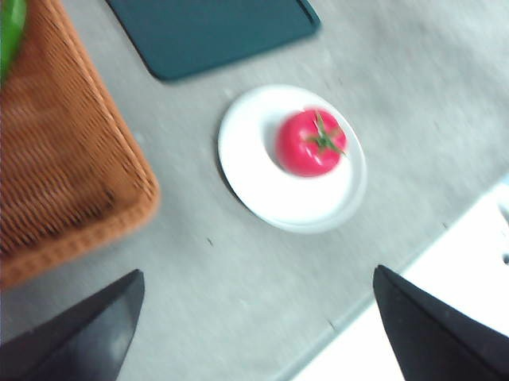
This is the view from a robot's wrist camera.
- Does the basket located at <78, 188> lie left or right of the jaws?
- Left, I think.
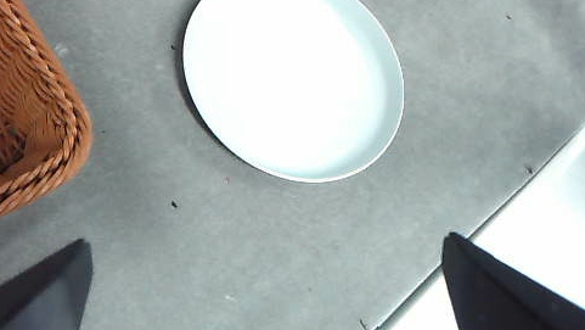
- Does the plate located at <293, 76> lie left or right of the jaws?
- Right, I think.
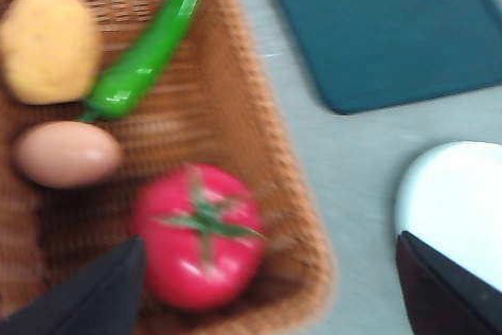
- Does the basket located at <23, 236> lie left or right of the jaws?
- Left, I think.
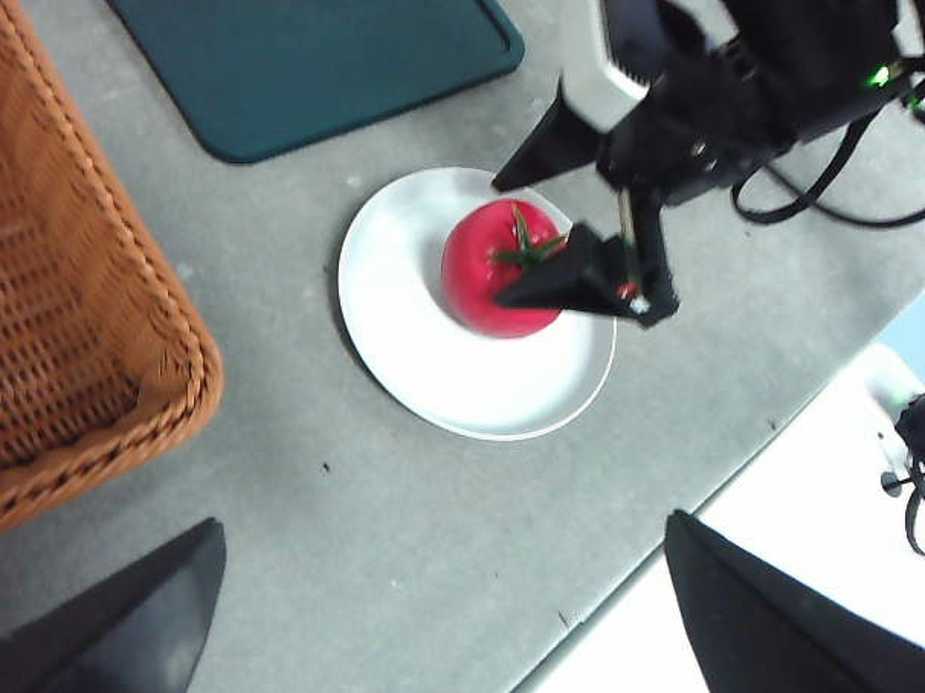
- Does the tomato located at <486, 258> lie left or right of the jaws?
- Right, I think.
